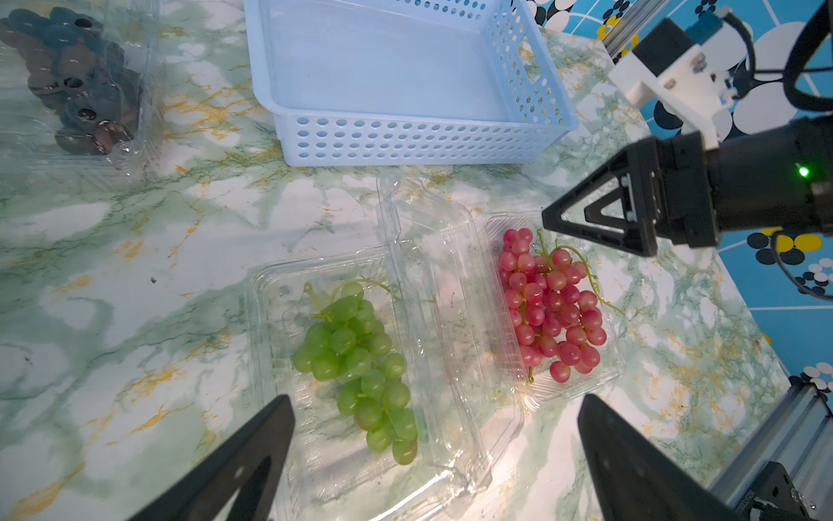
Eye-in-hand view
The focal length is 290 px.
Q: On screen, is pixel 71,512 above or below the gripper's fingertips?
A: Below
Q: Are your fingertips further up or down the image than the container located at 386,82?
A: Down
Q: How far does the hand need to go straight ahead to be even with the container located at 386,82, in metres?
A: 0.35 m
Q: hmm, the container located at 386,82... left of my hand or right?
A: Left
